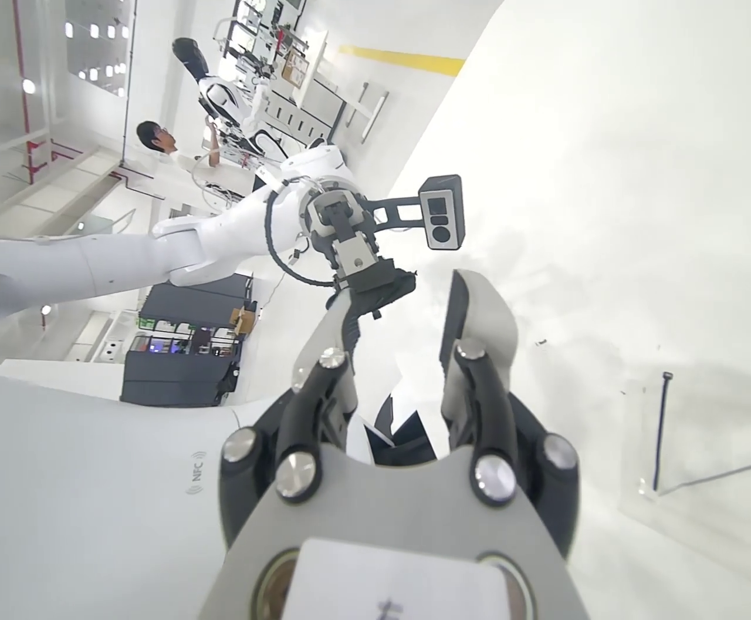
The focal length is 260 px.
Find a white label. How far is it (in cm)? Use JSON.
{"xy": [340, 580], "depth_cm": 4.5}
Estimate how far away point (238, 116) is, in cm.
219.6
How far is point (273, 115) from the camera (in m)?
2.896
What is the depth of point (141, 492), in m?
0.239
